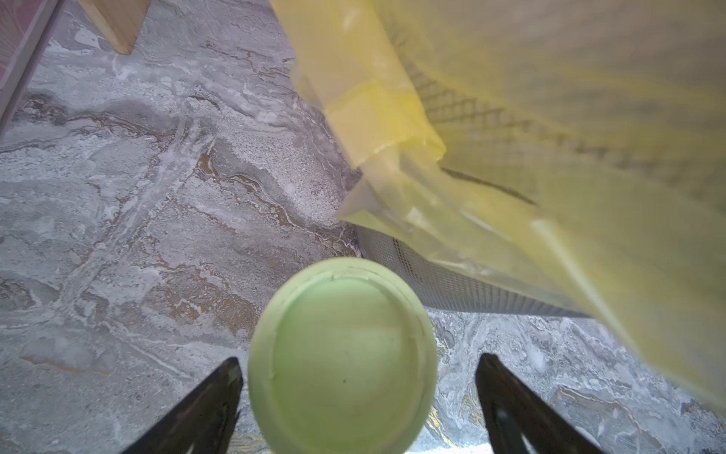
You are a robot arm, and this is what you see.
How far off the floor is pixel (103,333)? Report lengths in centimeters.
~0.0 centimetres.
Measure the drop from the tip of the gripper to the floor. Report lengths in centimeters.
~14.9 centimetres.
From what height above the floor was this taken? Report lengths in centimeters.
~25.5 centimetres.
